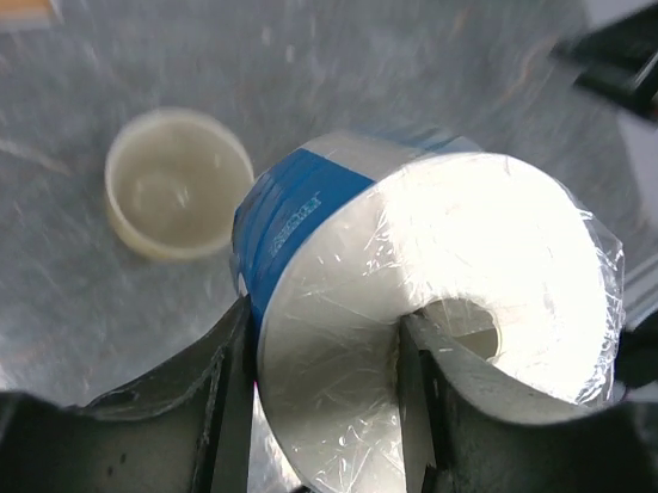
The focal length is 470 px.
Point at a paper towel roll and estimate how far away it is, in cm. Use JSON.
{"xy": [474, 230], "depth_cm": 12.3}
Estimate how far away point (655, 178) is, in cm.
68.5
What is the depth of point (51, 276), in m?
0.311
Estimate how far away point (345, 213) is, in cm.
11.2
